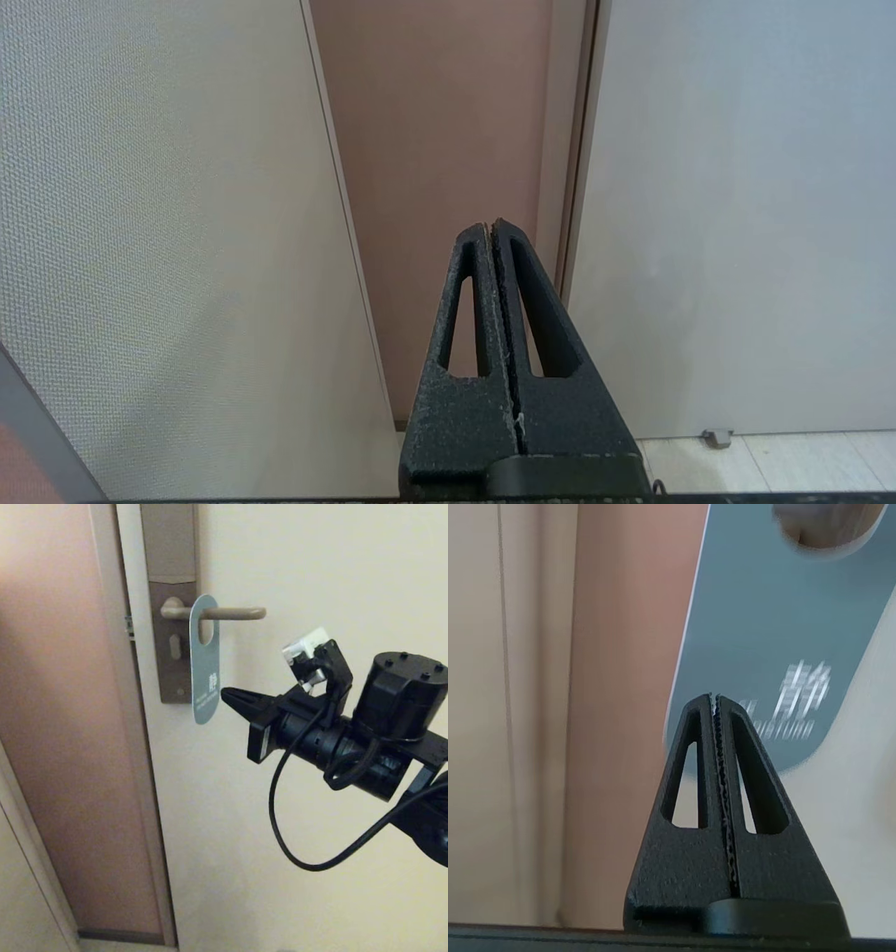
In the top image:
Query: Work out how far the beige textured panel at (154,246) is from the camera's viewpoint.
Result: Approximately 0.252 m
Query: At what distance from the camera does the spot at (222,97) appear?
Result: Approximately 0.329 m
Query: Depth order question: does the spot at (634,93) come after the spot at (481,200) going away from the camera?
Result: No
